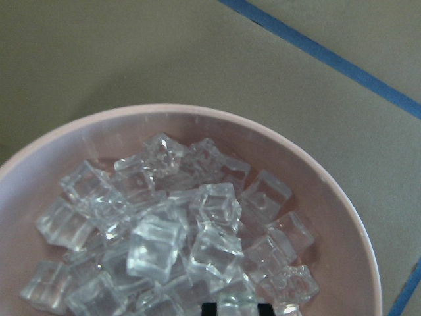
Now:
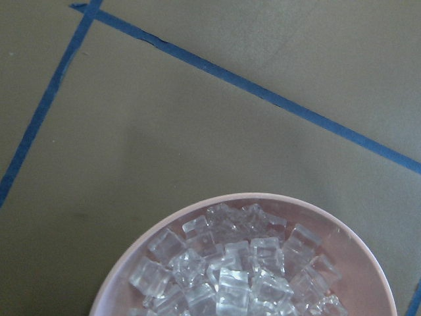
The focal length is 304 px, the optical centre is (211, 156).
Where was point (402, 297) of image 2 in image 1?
[395, 279]
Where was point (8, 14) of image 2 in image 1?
out of view
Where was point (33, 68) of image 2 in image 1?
out of view
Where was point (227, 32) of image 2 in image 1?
out of view
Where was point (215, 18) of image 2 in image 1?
out of view
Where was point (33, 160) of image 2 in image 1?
out of view
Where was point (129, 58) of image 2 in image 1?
out of view
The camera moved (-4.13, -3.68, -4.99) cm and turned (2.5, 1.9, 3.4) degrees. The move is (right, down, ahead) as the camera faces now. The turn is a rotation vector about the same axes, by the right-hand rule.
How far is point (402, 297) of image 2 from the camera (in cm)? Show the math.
In image 1: (395, 279)
Lens distortion: small
Without the rotation = (395, 279) rotated by (-2.5, -1.9, -3.4) degrees = (392, 281)
Parallax in y = 281 - 297 = -16 px
Pixels from centre = 281 - 156 = 125 px
Depth = (focal length * move down - pixels from centre * move ahead) / parallax = (304 * (-3.68) - 125 * (-4.99)) / (-16) = (-1118.72 - (-623.75)) / (-16) = -494.97 / (-16) = 30.9 cm
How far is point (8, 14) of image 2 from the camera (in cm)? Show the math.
In image 1: out of view, so can't triangulate
Estimated depth: about 26.9 cm
